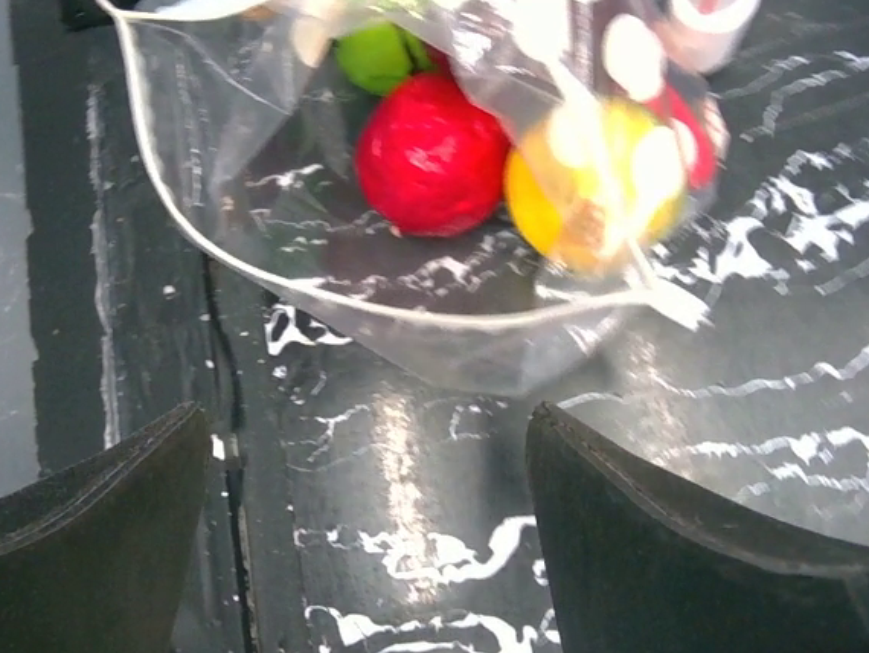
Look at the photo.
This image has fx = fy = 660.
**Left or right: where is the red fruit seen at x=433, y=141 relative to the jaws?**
Right

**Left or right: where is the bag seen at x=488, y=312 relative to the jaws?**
Right

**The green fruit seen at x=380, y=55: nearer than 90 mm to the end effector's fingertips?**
No

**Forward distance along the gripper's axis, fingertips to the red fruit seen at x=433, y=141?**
0.163 m

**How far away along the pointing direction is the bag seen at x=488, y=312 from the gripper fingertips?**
0.140 m

